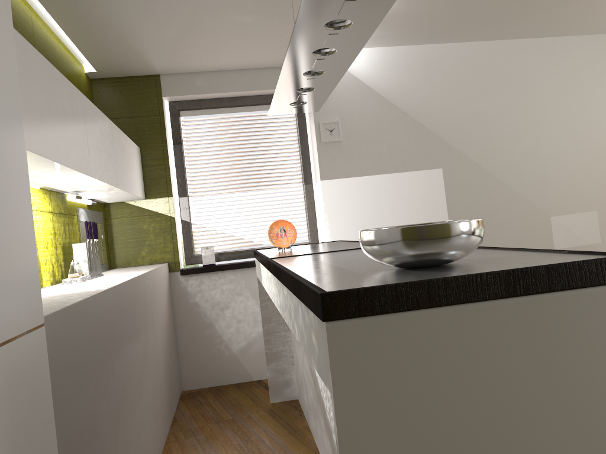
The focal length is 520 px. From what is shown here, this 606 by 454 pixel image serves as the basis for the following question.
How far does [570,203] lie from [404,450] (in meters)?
4.46

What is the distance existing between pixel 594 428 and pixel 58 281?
9.24ft

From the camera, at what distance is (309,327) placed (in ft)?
3.95

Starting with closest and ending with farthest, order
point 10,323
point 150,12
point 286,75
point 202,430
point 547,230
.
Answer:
point 10,323 < point 286,75 < point 150,12 < point 202,430 < point 547,230

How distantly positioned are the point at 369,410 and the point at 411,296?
0.74ft

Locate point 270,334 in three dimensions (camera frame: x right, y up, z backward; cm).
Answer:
(-24, -79, -386)

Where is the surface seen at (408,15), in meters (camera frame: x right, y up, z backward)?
(0.78, 1.58, -3.91)

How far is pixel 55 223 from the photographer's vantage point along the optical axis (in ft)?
10.1

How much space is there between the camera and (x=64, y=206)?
328 cm

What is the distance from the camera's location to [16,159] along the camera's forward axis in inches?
55.0

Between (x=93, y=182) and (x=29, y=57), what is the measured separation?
3.45ft

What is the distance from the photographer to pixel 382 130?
15.0 ft

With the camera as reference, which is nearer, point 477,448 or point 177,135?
point 477,448

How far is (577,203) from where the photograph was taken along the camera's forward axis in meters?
4.80

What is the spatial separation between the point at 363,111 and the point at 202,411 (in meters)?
2.75

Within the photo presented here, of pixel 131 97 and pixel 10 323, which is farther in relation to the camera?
pixel 131 97

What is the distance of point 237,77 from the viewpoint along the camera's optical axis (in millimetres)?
4510

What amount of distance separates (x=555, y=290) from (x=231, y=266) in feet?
11.7

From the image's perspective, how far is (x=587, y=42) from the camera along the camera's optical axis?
4838mm

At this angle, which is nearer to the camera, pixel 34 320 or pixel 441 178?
pixel 34 320

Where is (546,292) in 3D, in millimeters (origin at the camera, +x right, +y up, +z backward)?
(475, -129, -1023)

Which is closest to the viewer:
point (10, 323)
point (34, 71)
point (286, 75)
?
point (10, 323)

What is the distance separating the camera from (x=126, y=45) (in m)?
3.69
